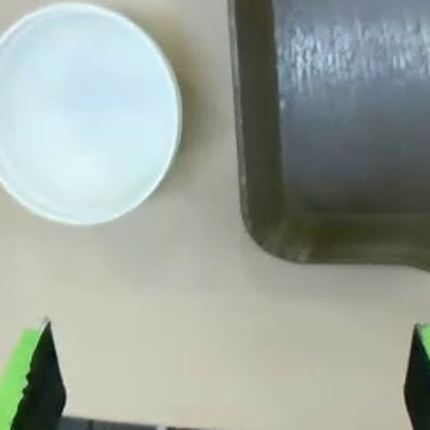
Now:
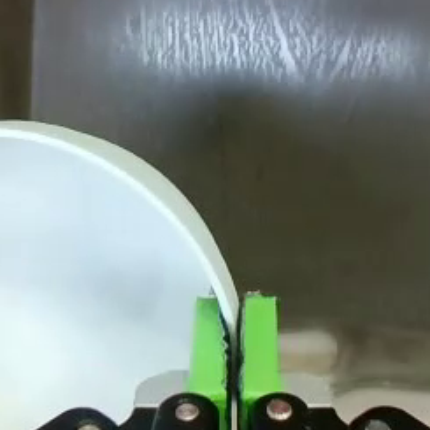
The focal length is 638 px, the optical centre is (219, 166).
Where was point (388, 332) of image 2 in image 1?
out of view
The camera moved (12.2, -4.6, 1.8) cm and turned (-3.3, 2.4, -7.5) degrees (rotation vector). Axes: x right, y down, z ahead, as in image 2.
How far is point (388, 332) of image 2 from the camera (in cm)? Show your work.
In image 1: out of view, so can't triangulate
Estimated depth ≈ 29.8 cm
